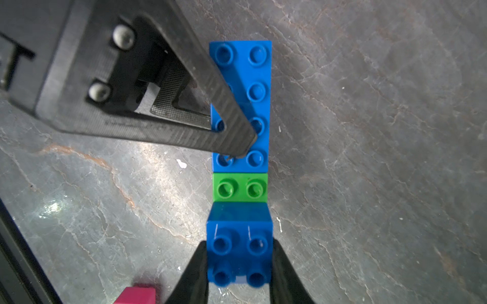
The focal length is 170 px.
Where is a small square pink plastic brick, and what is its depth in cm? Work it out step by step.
Location: (134, 295)
Edges: (119, 295), (155, 295)
Size in the image = 155 - 119 = 36 px
Actual size ≈ 3.4 cm
Distance = focal length · actual size / size in the image = 170 · 3.4 / 36 = 16.1 cm
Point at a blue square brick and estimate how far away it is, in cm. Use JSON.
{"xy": [239, 224], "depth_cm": 8.0}
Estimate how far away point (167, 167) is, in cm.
17.5
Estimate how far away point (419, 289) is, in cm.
17.7
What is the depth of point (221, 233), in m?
0.078
